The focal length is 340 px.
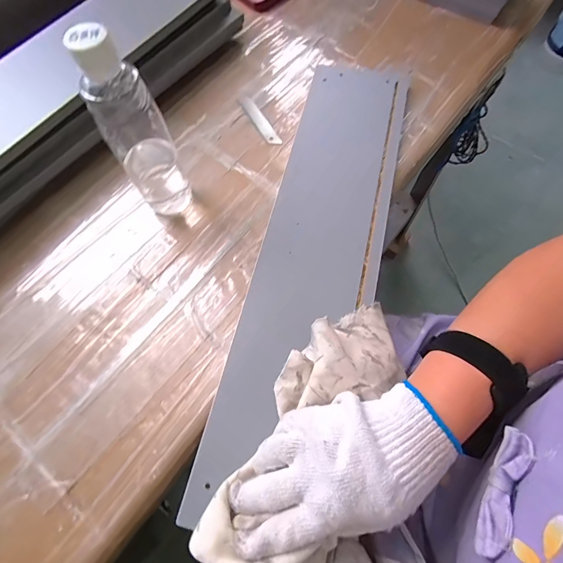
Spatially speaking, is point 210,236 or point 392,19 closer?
point 210,236

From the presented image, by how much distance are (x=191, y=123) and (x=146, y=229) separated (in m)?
0.173

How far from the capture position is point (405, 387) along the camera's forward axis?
0.257 meters

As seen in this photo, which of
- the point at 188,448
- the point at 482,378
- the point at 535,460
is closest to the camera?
the point at 535,460

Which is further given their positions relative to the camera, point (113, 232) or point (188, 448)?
point (113, 232)

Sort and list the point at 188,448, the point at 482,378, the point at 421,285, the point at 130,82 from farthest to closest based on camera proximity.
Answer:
1. the point at 421,285
2. the point at 188,448
3. the point at 130,82
4. the point at 482,378

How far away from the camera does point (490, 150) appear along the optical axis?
56.98 inches

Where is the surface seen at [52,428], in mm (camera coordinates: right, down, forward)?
(-217, 139, 317)

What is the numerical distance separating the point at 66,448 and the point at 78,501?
0.155 ft

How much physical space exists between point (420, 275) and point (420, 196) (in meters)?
0.347

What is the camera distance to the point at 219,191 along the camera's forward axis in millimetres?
419

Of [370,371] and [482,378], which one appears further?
[370,371]

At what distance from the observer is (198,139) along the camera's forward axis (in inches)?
17.78

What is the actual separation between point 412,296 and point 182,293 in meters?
1.095

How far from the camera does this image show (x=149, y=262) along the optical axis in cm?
38.3

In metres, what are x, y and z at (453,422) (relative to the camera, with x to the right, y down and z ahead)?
(0.117, 0.096, 0.228)

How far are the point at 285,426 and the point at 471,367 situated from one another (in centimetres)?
14.5

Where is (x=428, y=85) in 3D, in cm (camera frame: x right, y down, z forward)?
(20.8, -27.7, 47.5)

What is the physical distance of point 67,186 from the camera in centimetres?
48.1

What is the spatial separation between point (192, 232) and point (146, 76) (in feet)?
0.810

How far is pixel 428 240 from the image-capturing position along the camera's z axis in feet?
4.107

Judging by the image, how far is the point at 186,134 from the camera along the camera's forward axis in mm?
456

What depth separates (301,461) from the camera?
0.240 meters
